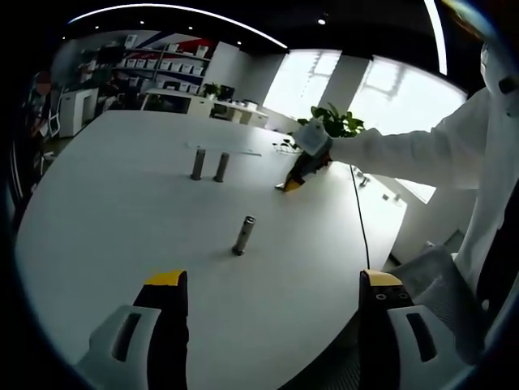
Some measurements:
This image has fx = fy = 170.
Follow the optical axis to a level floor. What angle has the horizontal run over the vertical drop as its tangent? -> Around 61 degrees.
